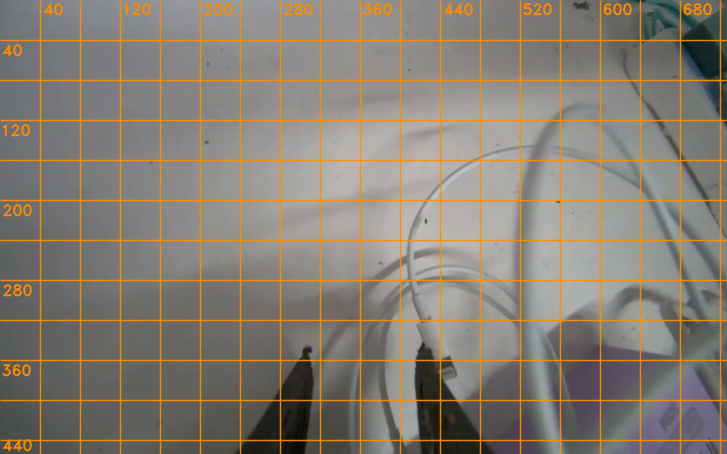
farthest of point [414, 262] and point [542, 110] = point [542, 110]
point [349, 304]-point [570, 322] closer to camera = point [349, 304]
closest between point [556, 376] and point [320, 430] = point [320, 430]
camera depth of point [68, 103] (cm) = 10.4
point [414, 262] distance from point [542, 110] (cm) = 15.4
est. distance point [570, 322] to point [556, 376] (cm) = 3.0
